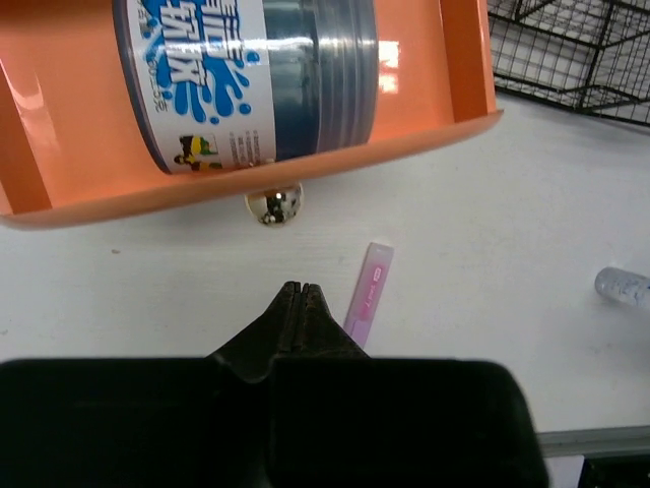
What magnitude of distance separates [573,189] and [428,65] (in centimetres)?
30.4

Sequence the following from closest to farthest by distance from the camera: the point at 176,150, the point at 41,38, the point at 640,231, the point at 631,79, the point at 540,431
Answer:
1. the point at 176,150
2. the point at 41,38
3. the point at 631,79
4. the point at 640,231
5. the point at 540,431

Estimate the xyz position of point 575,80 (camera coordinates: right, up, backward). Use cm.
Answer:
(24.5, 15.8, -37.4)

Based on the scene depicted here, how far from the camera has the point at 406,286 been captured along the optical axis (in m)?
0.395

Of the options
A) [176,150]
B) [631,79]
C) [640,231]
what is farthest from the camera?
[640,231]

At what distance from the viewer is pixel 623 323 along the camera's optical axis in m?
0.445

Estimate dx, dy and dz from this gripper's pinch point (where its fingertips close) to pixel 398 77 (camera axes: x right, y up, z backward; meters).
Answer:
(0.042, 0.094, -0.030)

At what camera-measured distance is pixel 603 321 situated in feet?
1.447

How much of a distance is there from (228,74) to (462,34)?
4.49 inches

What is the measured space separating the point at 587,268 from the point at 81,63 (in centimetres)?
47.6

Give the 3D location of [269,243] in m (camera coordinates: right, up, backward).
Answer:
(-0.044, 0.004, -0.365)

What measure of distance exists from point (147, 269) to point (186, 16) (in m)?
0.287

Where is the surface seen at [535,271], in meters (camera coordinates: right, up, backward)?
(0.228, -0.025, -0.414)

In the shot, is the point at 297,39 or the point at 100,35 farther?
the point at 100,35

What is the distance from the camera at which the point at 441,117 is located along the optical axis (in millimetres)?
185

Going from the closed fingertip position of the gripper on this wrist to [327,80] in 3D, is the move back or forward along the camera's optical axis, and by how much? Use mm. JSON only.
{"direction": "back", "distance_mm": 30}

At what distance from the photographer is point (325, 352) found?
8.3cm

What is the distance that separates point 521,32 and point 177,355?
43.4 centimetres

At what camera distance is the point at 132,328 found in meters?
0.364

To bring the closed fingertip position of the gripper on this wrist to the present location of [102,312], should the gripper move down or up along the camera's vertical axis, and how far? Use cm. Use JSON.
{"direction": "down", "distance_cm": 4.1}

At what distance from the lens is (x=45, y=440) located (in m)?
0.030

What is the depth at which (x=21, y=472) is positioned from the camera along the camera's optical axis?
0.095 feet

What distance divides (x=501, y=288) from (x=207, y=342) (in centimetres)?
30.0

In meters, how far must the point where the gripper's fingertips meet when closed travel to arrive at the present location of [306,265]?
0.225

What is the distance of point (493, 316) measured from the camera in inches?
16.45

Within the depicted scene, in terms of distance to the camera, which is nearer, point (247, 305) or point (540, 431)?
point (247, 305)
